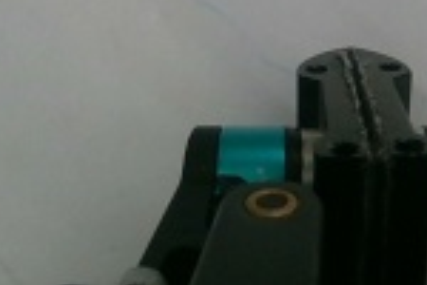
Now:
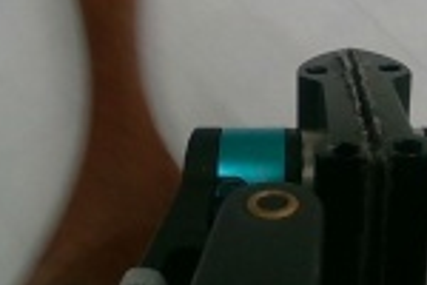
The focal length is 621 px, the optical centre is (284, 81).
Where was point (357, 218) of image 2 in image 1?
on the gripper
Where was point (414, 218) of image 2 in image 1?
on the gripper
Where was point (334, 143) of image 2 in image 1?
on the gripper
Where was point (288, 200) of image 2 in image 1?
on the gripper
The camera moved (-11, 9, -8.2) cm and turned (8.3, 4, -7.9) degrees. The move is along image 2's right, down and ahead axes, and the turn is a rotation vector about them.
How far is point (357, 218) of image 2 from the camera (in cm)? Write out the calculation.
Match in image 1: it moves with the camera, so can't triangulate
Depth by eye ~ 7.5 cm
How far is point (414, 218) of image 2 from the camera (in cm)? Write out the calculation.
Match in image 1: it moves with the camera, so can't triangulate
Depth by eye ~ 7.5 cm
